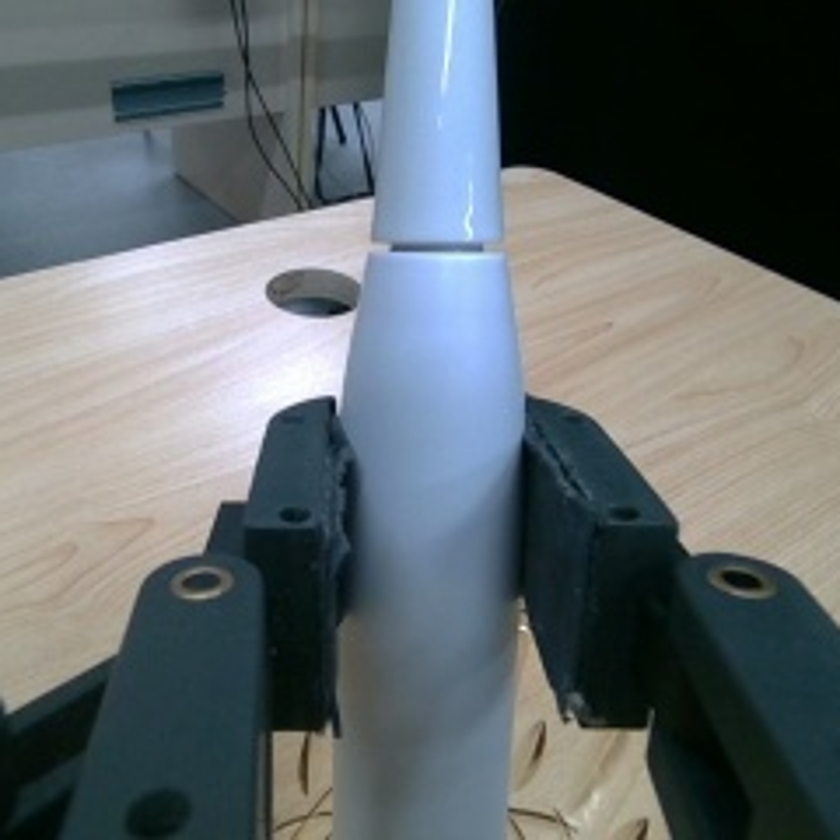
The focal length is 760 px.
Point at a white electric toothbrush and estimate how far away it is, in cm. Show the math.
Position in the image: (432, 393)
Edge pixels: (344, 418), (523, 421)
Apparent size = sqrt((523 - 344)^2 + (421 - 418)^2) = 179 px
True size: about 2.2 cm
Distance = focal length * true size / apparent size = 760 * 2.2 / 179 = 9.3 cm
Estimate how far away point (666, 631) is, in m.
0.073
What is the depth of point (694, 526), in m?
0.270
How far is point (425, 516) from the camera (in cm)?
9.2
